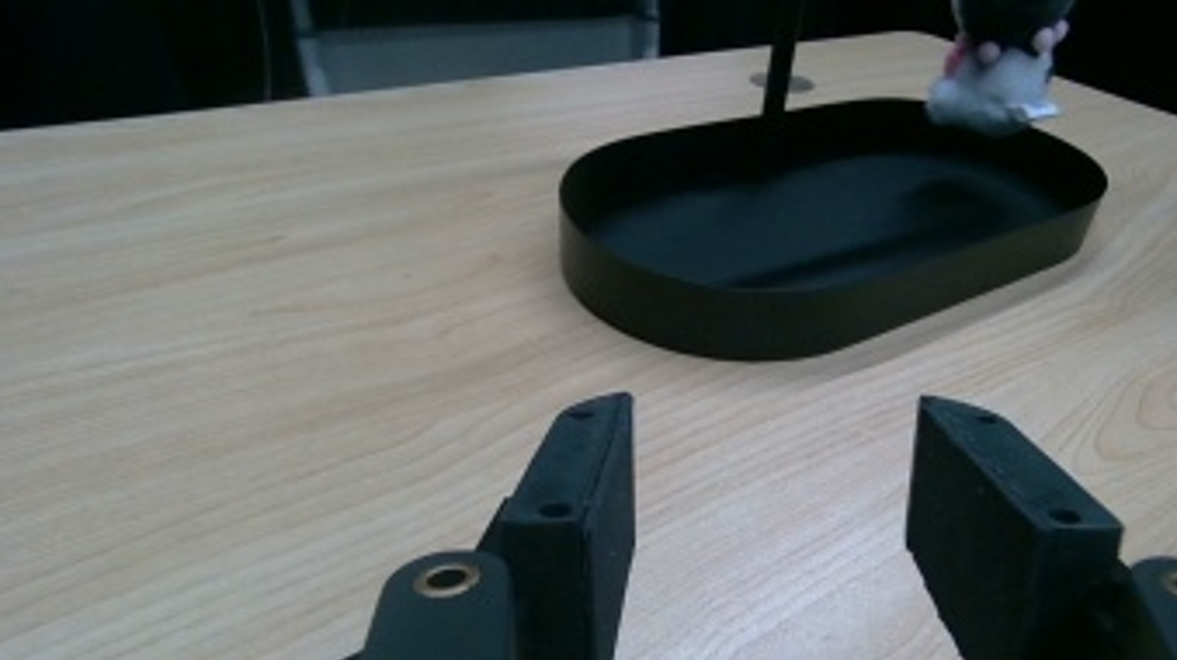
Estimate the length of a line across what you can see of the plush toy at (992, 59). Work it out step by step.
Real span ≈ 5.1 cm
Edge pixels: (949, 53), (1049, 69)
Span in pixels = √((1049 − 949)² + (69 − 53)²) = 101 px
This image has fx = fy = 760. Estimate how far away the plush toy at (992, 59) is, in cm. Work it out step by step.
Distance from the camera = focal length × real span ÷ span in pixels = 760 × 5.1 ÷ 101 = 38.4 cm
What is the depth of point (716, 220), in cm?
36.9
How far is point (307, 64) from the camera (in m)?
1.444
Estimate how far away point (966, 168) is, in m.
0.446
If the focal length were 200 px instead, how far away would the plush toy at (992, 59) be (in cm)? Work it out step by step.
Distance from the camera = focal length × real span ÷ span in pixels = 200 × 5.1 ÷ 101 = 10.1 cm
